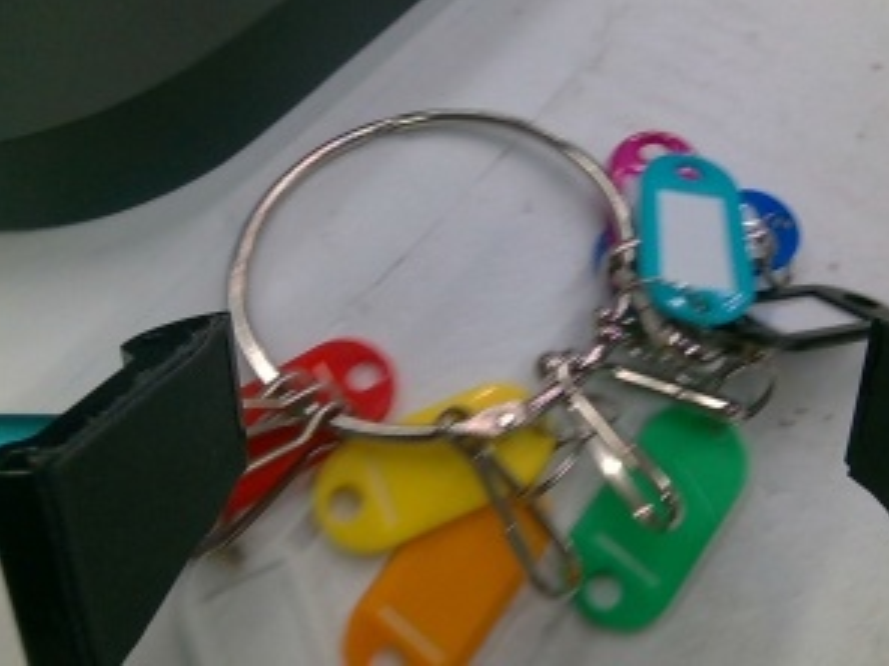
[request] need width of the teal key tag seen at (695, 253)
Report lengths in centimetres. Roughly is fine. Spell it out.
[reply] two centimetres
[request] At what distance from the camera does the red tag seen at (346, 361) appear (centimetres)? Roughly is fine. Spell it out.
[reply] fourteen centimetres
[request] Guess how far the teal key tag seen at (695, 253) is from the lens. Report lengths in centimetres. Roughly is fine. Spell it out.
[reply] thirteen centimetres
